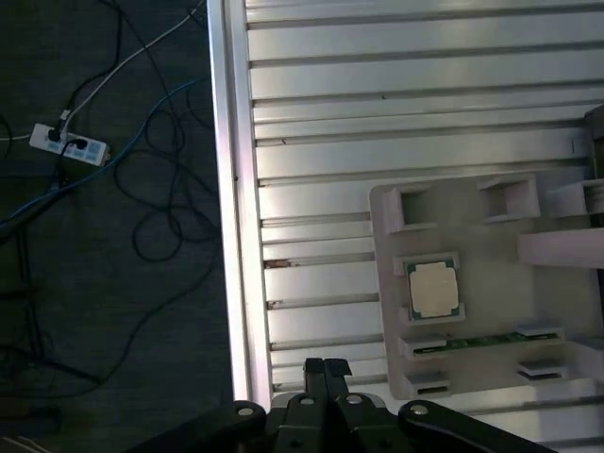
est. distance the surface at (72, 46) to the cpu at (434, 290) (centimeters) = 136
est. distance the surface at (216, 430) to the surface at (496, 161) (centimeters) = 37
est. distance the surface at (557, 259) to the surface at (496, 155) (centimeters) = 12
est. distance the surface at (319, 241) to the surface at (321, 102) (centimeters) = 14
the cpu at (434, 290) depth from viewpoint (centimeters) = 34
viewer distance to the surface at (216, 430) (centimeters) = 10
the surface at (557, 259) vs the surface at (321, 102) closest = surface at (557, 259)
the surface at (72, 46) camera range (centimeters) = 118
